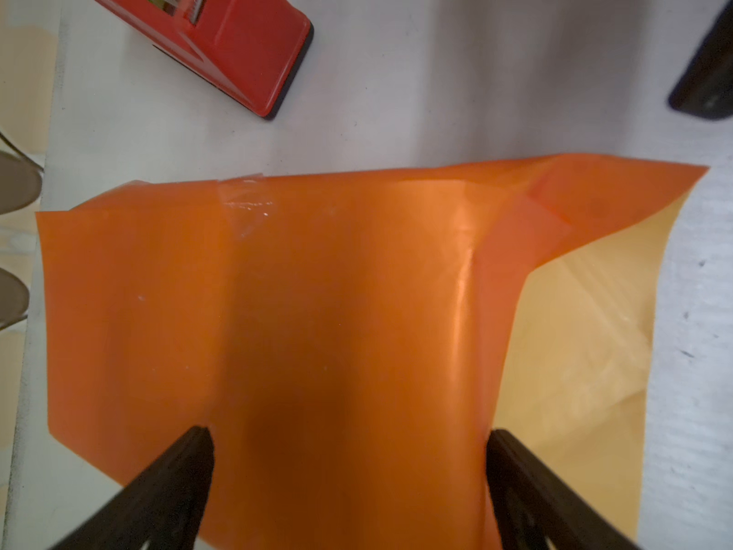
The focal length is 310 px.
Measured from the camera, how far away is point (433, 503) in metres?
0.084

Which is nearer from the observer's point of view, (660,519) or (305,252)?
(305,252)

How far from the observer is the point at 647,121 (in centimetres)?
13.5

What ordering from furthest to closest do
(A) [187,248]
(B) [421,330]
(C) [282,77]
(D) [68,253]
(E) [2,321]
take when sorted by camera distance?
(E) [2,321]
(C) [282,77]
(D) [68,253]
(A) [187,248]
(B) [421,330]

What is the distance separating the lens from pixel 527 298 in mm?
148

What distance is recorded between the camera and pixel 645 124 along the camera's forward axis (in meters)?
0.135

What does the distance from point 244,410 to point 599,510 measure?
15.3 cm

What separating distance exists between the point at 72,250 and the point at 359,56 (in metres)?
0.182

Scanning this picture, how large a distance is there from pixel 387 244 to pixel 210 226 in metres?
0.071

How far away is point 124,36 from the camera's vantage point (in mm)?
276

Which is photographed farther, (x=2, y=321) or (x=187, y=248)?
(x=2, y=321)

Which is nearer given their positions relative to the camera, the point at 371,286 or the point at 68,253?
the point at 371,286

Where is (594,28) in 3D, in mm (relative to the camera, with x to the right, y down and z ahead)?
(102, -103, 143)

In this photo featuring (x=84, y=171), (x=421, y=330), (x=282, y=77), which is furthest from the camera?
(x=84, y=171)

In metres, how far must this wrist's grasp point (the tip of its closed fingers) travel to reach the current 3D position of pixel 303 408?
0.019

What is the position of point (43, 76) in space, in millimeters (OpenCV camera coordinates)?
(-383, -220, 341)

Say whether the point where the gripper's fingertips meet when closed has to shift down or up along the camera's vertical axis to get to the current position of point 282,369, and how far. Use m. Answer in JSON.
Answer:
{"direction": "up", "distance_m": 0.021}

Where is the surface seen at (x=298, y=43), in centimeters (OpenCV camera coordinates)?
(-4.3, -13.5, 18.8)

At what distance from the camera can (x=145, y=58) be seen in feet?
0.862

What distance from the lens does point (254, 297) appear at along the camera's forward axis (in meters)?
0.107

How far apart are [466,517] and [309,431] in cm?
4.9

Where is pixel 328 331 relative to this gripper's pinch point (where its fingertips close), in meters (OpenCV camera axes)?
(-0.006, -0.034, 0.003)

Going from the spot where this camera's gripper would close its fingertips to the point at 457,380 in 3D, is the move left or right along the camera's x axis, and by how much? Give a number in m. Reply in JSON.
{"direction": "right", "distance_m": 0.030}

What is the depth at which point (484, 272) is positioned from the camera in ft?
0.281

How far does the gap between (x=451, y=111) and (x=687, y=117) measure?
0.093 metres

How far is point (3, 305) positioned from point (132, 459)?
38.4cm

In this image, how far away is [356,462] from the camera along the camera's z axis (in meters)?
0.092
